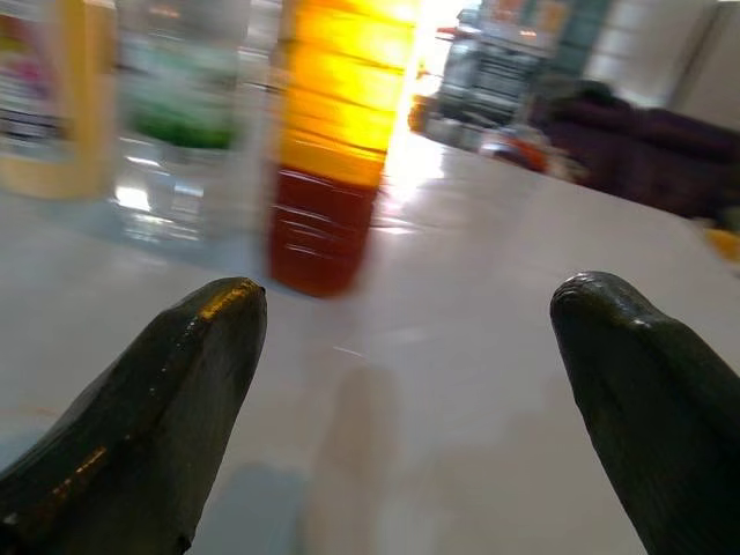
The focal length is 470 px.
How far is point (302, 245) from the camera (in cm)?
21.8
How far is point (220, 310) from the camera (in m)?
0.079
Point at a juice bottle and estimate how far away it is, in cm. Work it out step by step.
Position in the image: (348, 54)
Edges: (280, 133), (385, 151)
Size in the image = sqrt((385 - 280)^2 + (151 - 133)^2) = 107 px
True size: about 4.4 cm
Depth = focal length * true size / size in the image = 470 * 4.4 / 107 = 19.3 cm
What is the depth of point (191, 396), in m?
0.066
